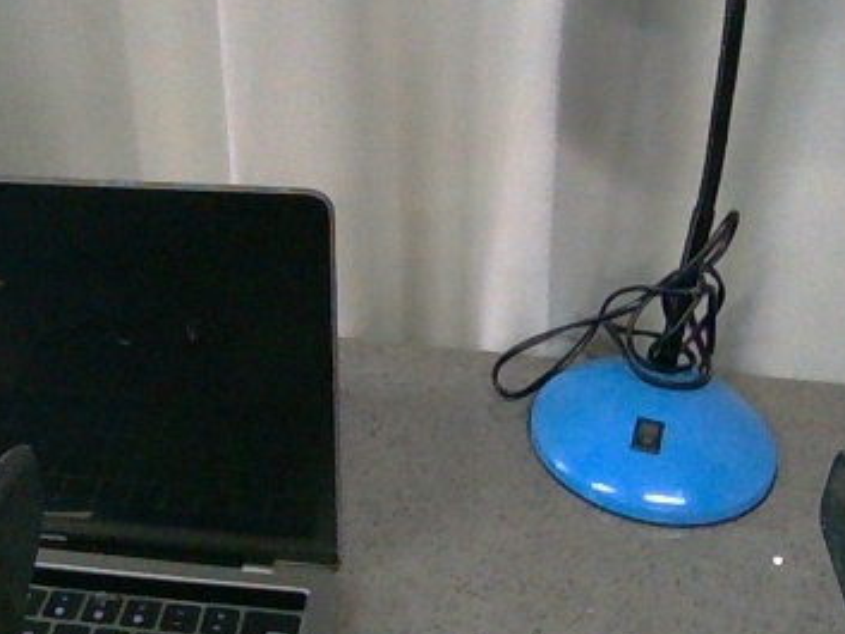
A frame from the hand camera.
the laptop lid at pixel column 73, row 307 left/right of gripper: Left
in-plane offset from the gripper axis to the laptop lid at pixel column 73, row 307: Left by 11.7 centimeters and down by 14.2 centimeters
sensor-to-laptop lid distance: 39.0 centimeters
